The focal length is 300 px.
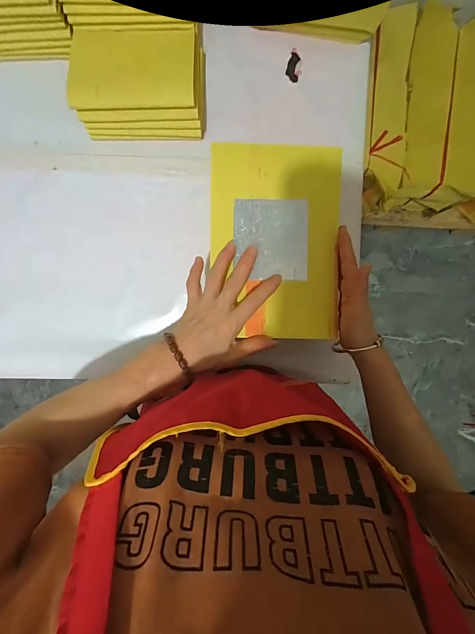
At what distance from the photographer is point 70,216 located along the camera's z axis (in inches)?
18.33

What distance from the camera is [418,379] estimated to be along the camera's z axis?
1413 millimetres

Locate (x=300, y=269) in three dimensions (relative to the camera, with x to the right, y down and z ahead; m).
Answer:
(0.076, -0.057, 0.367)

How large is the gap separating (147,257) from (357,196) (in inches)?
13.16

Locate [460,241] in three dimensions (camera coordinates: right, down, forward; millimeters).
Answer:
(989, -336, 1352)

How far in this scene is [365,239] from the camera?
1.317 meters

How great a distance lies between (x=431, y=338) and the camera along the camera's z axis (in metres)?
1.366

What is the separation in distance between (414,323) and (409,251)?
0.330 meters

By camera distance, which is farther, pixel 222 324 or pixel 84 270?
pixel 84 270

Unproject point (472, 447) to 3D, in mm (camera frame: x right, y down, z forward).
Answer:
(1145, 637, 1483)

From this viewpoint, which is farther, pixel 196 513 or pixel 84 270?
pixel 84 270

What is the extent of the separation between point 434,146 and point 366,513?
3.444 feet

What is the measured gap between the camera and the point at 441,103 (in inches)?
33.96

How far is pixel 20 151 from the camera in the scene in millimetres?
436

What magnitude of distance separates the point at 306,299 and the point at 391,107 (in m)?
0.864

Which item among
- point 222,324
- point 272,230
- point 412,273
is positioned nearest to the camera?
point 222,324

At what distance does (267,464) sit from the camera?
199 millimetres

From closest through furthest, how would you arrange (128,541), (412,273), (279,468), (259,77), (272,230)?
(128,541) < (279,468) < (272,230) < (259,77) < (412,273)

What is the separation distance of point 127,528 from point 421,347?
1528 mm

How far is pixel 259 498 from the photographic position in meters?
0.180

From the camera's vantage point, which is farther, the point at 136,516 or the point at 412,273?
the point at 412,273

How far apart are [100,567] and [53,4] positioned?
56.3cm

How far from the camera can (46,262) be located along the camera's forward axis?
0.477m
